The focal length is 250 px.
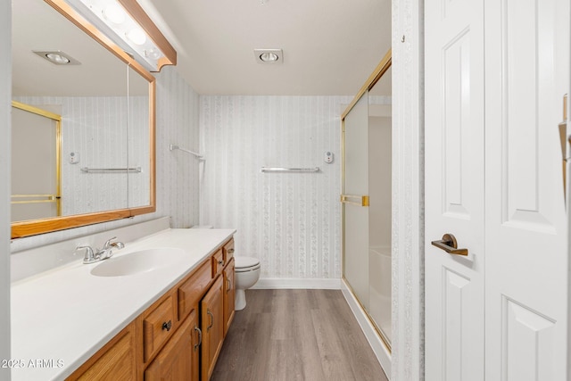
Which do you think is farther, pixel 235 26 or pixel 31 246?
pixel 235 26

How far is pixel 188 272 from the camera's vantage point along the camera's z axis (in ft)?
3.43

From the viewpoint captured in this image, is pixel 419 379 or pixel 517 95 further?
pixel 419 379

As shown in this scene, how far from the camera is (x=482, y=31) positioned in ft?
2.37

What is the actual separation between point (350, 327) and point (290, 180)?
1569mm

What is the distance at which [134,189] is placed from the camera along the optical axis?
163 centimetres

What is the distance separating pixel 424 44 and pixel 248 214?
230 cm

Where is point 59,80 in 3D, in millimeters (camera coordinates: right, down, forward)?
(-1013, -492, 1114)

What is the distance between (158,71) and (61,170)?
37.9 inches

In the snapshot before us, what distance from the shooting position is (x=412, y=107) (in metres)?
1.05

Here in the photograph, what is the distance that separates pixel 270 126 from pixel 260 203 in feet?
2.97

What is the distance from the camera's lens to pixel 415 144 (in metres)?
1.04

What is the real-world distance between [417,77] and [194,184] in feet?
7.61

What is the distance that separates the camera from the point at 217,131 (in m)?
2.88

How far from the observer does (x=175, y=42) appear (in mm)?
1850

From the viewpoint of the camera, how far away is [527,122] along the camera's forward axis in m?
0.59

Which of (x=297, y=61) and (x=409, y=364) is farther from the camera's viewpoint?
(x=297, y=61)

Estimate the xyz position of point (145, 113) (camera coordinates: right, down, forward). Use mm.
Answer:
(-975, -536, 1736)

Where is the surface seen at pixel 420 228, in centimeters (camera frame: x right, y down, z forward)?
(56, 16, 103)

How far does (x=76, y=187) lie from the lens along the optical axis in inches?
47.4

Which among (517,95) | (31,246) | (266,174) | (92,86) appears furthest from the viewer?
(266,174)

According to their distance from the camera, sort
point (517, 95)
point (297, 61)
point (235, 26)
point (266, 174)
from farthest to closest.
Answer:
1. point (266, 174)
2. point (297, 61)
3. point (235, 26)
4. point (517, 95)

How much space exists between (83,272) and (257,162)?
204 centimetres
